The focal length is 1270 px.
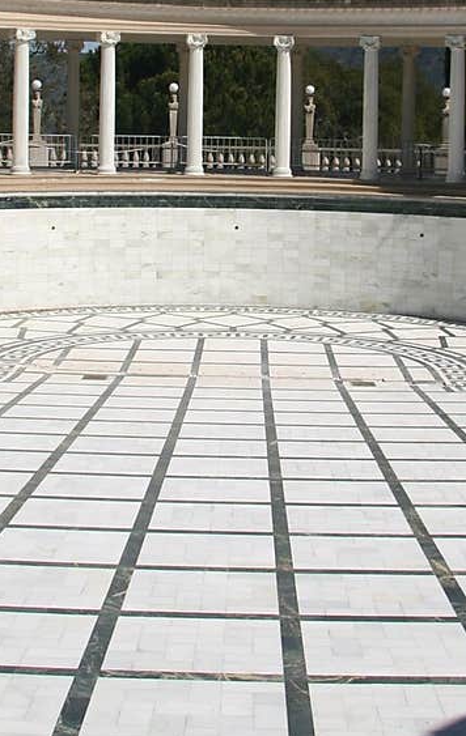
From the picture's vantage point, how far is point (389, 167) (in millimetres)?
36027

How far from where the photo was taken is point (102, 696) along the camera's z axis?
9572 mm

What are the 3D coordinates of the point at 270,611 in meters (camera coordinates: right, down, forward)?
(0.32, 2.06, 11.36)

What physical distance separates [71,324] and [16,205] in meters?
3.59

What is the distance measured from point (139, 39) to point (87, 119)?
1447 inches

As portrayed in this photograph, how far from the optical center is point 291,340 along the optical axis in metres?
24.9

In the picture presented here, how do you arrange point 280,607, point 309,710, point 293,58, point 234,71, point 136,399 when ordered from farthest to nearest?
point 234,71
point 293,58
point 136,399
point 280,607
point 309,710

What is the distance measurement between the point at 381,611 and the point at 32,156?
92.6ft

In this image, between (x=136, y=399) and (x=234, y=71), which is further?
(x=234, y=71)

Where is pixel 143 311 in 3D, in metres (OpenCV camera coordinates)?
(-2.00, -1.28, 28.50)

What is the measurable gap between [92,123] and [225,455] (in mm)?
54713

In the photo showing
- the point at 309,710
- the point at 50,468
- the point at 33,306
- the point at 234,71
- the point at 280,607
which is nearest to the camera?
the point at 309,710

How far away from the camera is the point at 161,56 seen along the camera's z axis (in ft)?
206

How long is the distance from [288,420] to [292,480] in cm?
302

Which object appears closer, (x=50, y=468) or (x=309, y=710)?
(x=309, y=710)

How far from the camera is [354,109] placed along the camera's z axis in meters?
76.0

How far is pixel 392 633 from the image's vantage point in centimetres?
1087

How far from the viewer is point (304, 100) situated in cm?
4335

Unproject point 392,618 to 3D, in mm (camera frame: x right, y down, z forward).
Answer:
(1342, 2090, 11197)

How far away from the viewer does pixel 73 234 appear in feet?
95.1

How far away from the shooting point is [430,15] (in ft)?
103

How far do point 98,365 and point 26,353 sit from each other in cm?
175
